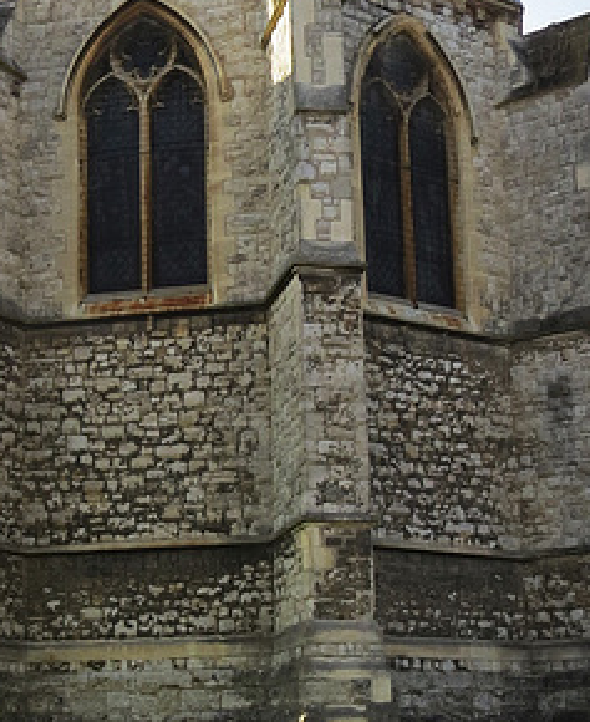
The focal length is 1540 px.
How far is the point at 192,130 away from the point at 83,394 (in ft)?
11.5

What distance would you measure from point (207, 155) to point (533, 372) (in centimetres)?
476

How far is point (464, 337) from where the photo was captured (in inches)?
740

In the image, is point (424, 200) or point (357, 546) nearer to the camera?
point (357, 546)

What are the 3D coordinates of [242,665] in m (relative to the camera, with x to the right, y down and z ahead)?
(-0.58, 3.34, 16.95)

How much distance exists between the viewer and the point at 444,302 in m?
19.1

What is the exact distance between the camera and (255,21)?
18.4m

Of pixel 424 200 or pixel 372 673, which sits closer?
pixel 372 673

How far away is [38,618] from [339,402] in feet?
14.5

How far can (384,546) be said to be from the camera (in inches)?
677

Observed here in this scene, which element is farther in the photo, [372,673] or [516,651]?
[516,651]

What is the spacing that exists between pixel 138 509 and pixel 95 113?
4.98 m

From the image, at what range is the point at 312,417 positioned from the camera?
16.0 metres

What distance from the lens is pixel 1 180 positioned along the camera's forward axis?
18.2 metres

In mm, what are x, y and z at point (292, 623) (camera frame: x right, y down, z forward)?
(-31, 2723, 16053)

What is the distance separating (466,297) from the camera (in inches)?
751

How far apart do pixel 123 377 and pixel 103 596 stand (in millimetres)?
2526

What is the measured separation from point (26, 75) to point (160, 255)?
282 cm

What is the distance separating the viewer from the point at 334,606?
15.5 meters

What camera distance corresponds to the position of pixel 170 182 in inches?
730

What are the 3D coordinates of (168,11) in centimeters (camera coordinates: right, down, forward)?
(-155, -428, 1862)
